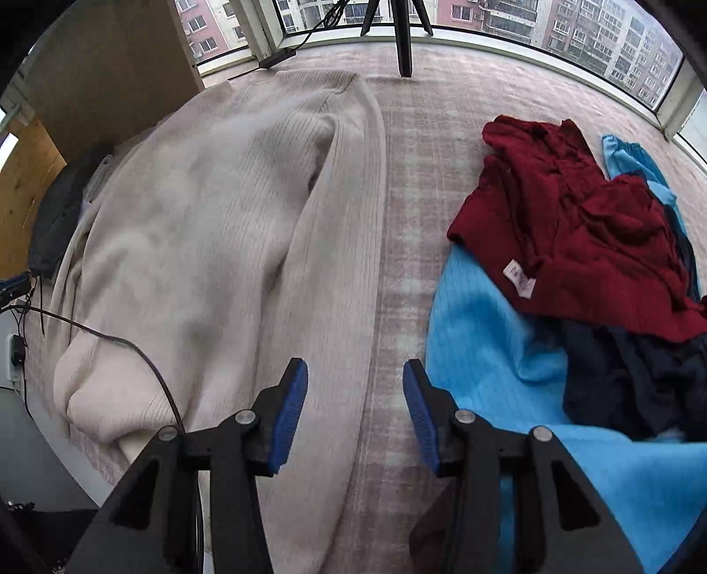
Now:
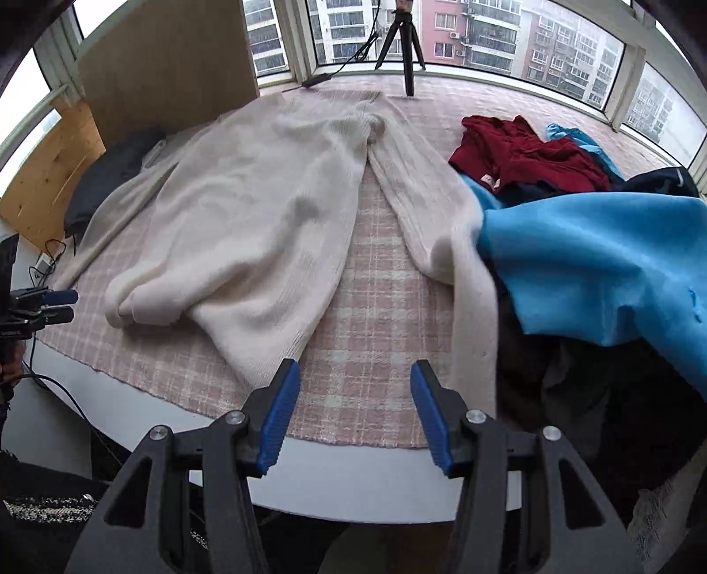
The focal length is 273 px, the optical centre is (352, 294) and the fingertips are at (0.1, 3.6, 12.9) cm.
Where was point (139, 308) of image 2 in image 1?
[78, 425]
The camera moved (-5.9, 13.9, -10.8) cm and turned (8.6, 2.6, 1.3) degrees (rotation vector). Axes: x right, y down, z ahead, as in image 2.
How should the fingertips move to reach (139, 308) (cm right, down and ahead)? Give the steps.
Same point in image 1: (78, 425)
Lens distortion: too large to triangulate
Depth: about 20.9 cm
Right of the camera: about -21.1 cm
Down from the camera: about 1.4 cm
Offset = (right, down, depth) - fingertips = (-21.1, 1.4, 20.9) - (0.1, 3.6, 12.9) = (-21.2, -2.2, 8.0) cm
Would the fingertips close on that exact spot? no
